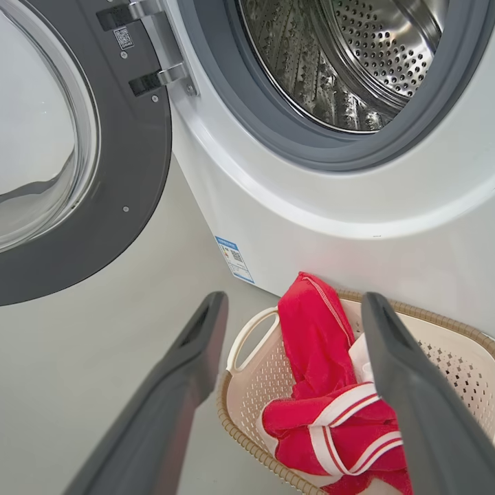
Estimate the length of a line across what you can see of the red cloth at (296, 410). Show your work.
Physical span ≈ 12.4 cm
Edges: (263, 427), (357, 382)
Span in the image = √((357 - 263)² + (427 - 382)²) = 104 px
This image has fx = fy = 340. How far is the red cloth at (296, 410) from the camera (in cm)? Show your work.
Distance = focal length · physical span / span in the image = 340 · 12.4 / 104 = 40.5 cm
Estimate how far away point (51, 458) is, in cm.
56.9
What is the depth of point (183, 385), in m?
0.076
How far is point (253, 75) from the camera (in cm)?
45.8
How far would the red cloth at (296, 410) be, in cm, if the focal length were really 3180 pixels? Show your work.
Distance = focal length · physical span / span in the image = 3180 · 12.4 / 104 = 379.2 cm
